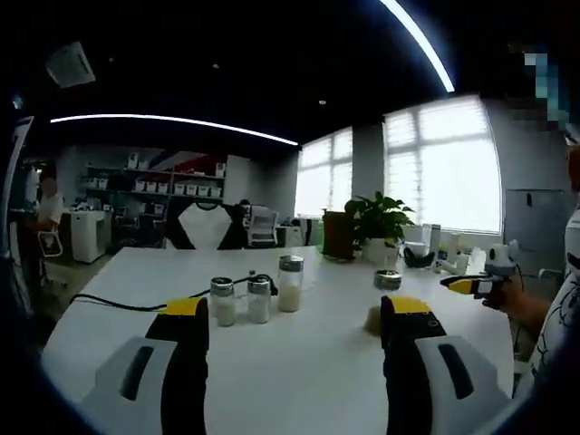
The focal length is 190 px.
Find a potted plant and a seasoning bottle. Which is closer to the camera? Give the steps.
Potted plant: pixel (379, 219), depth ≈ 89.6 cm
Seasoning bottle: pixel (291, 266), depth ≈ 40.0 cm
Depths: 40.0 < 89.6
Answer: seasoning bottle
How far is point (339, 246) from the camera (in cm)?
103.5
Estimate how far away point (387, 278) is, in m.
0.30
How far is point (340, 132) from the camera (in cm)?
346.6
